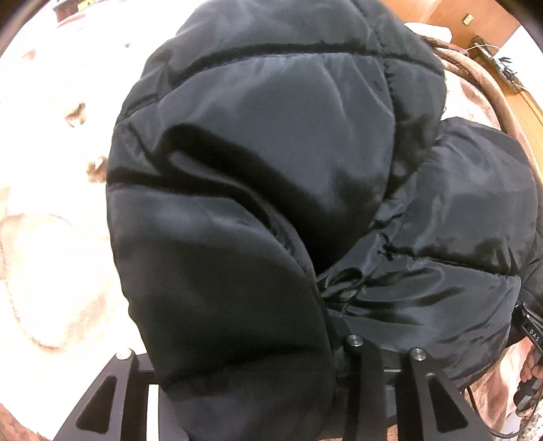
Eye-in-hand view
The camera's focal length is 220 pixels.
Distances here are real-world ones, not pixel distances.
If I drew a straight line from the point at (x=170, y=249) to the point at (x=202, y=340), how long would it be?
Roughly 2.8 centimeters.
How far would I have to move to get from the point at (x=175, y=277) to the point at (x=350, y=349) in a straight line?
Roughly 6.5 centimeters.
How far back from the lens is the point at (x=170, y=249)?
Roughly 5.5 centimeters.
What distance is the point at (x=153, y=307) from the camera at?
Roughly 5.3 centimeters.
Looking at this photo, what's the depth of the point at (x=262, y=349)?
Roughly 5.7 centimeters.
